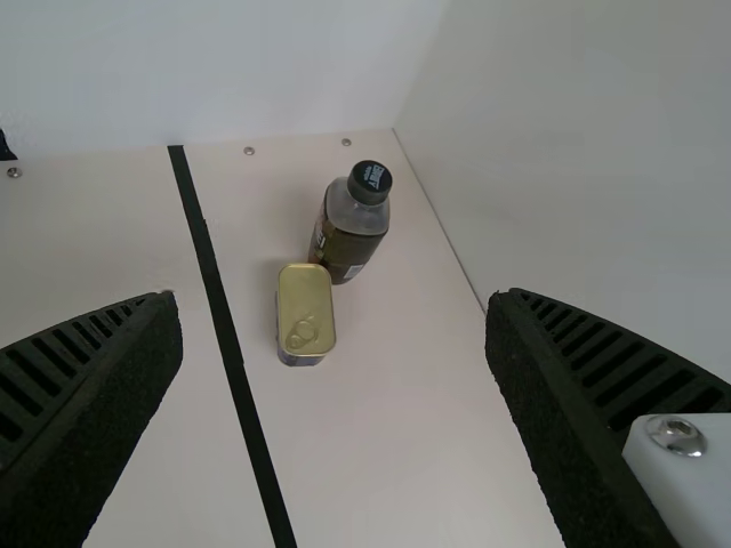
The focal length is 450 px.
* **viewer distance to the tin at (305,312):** 17.9 inches
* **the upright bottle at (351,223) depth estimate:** 16.7 inches
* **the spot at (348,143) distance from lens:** 25.5 inches
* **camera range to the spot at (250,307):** 19.2 inches
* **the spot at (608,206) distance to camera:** 15.8 inches
